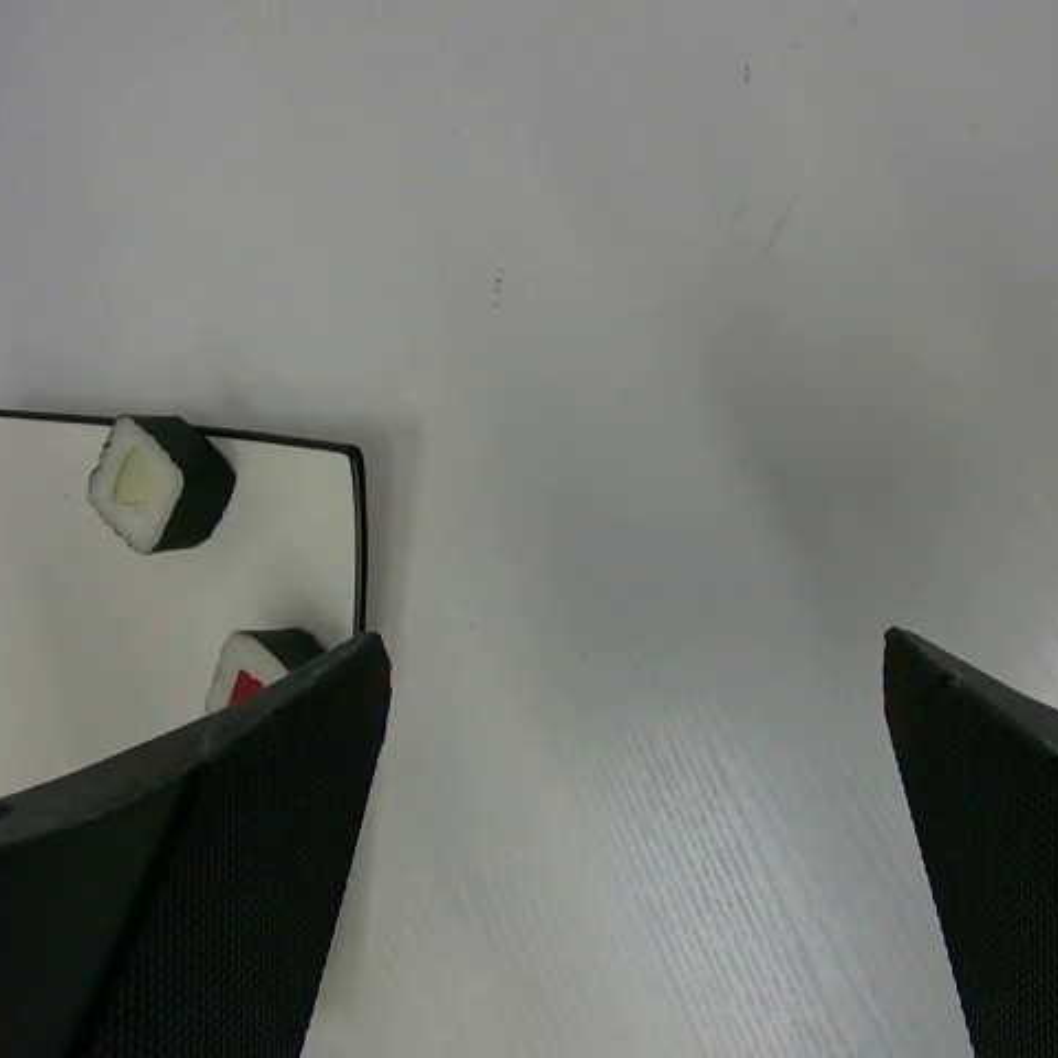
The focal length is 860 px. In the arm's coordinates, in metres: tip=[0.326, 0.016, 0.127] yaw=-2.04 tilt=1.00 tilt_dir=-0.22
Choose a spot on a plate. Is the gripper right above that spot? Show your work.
Plate: at (73, 574)
Going straight down, the gripper lands at: (776, 632)
Offset right in the image ~ -0.289 m
Offset up in the image ~ 0.023 m
Image right, in the arm's axes = (cos(yaw), sin(yaw)) = (cos(-2.04), sin(-2.04)) = (-0.452, -0.892)
Image up, in the arm's axes = (-sin(yaw), cos(yaw)) = (0.892, -0.452)
Move = offset right * image right + offset up * image up = -0.289 * (-0.452, -0.892) + 0.023 * (0.892, -0.452) = (0.151, 0.247) m
Target = tip + move = (0.326, 0.016) + (0.151, 0.247) = (0.477, 0.263) m
Length of the move = sqrt(0.151**2 + 0.247**2) = 0.289 m
Lined up (within 0.02 m)? 0.289 >= 0.02, so no
